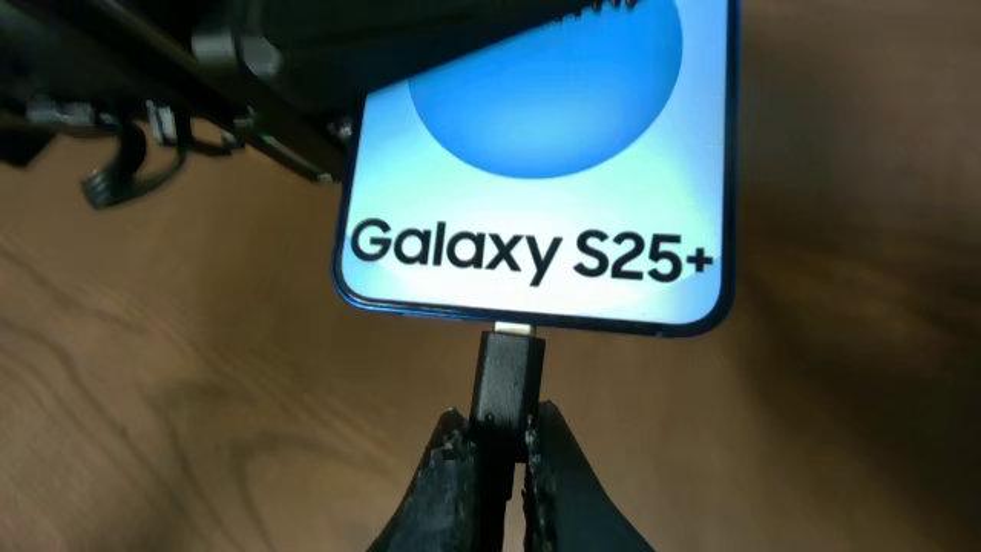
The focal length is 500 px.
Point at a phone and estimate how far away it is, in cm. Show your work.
Position in the image: (540, 186)
Edge pixels: (352, 160), (733, 168)
Apparent span = sqrt((733 - 352)^2 + (168 - 160)^2) = 381 px
Actual span ≈ 7.5 cm
Depth = focal length * actual span / apparent span = 500 * 7.5 / 381 = 9.8 cm
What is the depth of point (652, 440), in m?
0.26
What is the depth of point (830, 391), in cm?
24.3
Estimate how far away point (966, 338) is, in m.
0.23
